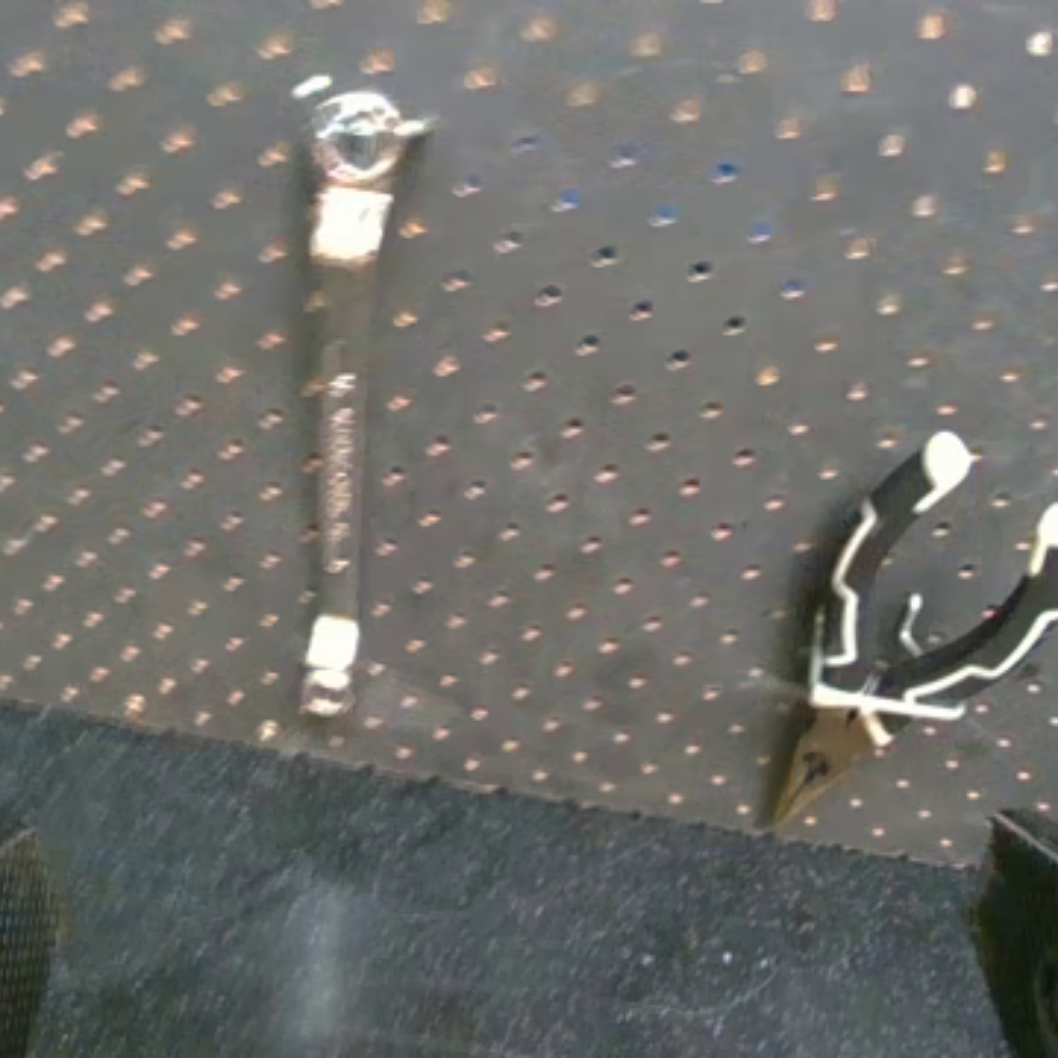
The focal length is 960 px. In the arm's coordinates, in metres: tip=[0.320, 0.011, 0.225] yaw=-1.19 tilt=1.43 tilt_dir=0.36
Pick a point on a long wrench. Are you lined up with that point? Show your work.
Long wrench: pixel (365, 136)
Where the gripper would land, going straight down: below the picture
Gap right in the picture ≈ -0.046 m
Gap up in the picture ≈ 0.176 m
Picture right, in the arm's axes = (cos(yaw), sin(yaw)) = (cos(-1.19), sin(-1.19)) = (0.372, -0.928)
Picture up, in the arm's axes = (-sin(yaw), cos(yaw)) = (0.928, 0.372)
Move = gap right · picture right + gap up · picture up = -0.046 · (0.372, -0.928) + 0.176 · (0.928, 0.372) = (0.146, 0.108) m
New position = tip + move = (0.320, 0.011) + (0.146, 0.108) = (0.466, 0.119) m
Distance to move = √(0.146² + 0.108²) = 0.182 m
Lined up (within 0.02 m)? 0.182 ≥ 0.02, so no
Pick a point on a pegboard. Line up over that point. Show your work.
Pegboard: pixel (809, 230)
Where the gripper would land, going straight down: below the picture
Gap right in the picture ≈ 0.067 m
Gap up in the picture ≈ 0.193 m
Picture right, in the arm's axes = (cos(yaw), sin(yaw)) = (cos(-1.19), sin(-1.19)) = (0.372, -0.928)
Picture up, in the arm's axes = (-sin(yaw), cos(yaw)) = (0.928, 0.372)
Move = gap right · picture right + gap up · picture up = 0.067 · (0.372, -0.928) + 0.193 · (0.928, 0.372) = (0.204, 0.010) m
New position = tip + move = (0.320, 0.011) + (0.204, 0.010) = (0.524, 0.021) m
Distance to move = √(0.204² + 0.010²) = 0.204 m
Lined up already (within 0.02 m)? 0.204 ≥ 0.02, so no
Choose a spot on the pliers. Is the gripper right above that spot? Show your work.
Pliers: pixel (868, 686)
Where the gripper would land, going straight down: below the picture
Gap right in the picture ≈ 0.121 m
Gap up in the picture ≈ 0.159 m
Picture right, in the arm's axes = (cos(yaw), sin(yaw)) = (cos(-1.19), sin(-1.19)) = (0.372, -0.928)
Picture up, in the arm's axes = (-sin(yaw), cos(yaw)) = (0.928, 0.372)
Move = gap right · picture right + gap up · picture up = 0.121 · (0.372, -0.928) + 0.159 · (0.928, 0.372) = (0.193, -0.053) m
New position = tip + move = (0.320, 0.011) + (0.193, -0.053) = (0.513, -0.042) m
Distance to move = √(0.193² + (-0.053)²) = 0.200 m
Lined up (within 0.02 m)? 0.200 ≥ 0.02, so no
